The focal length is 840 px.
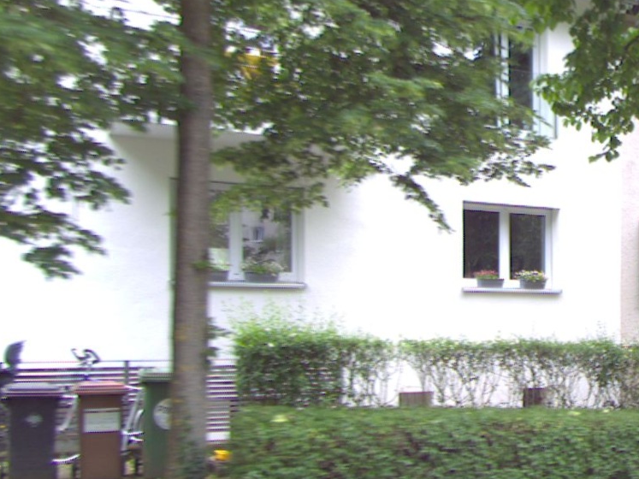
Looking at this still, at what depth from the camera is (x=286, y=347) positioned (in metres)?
9.03

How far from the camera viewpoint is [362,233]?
39.7ft

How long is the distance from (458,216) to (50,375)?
579cm

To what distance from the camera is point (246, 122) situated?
6481mm

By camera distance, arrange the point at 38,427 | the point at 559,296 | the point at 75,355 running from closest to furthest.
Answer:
1. the point at 38,427
2. the point at 75,355
3. the point at 559,296

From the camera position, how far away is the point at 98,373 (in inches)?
403

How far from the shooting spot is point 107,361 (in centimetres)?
1046

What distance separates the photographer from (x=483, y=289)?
41.2ft

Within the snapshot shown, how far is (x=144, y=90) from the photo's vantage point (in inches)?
201

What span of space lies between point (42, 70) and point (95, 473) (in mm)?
5017

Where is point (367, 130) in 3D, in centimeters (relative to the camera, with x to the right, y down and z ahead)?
(26, -53, 446)

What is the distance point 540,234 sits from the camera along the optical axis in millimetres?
13231

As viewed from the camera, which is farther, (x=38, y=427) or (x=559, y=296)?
(x=559, y=296)

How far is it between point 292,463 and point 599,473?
2012 mm

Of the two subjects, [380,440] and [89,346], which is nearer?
[380,440]

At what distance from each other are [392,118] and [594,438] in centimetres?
225

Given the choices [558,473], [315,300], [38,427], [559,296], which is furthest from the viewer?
[559,296]

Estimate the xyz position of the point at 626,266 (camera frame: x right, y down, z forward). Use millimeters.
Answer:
(5141, 369, 13639)

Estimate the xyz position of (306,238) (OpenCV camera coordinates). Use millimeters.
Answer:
(-144, -14, 11905)

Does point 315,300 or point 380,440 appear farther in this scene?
point 315,300

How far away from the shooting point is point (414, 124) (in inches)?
192

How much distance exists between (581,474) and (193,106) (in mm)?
3091

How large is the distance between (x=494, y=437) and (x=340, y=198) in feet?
24.7
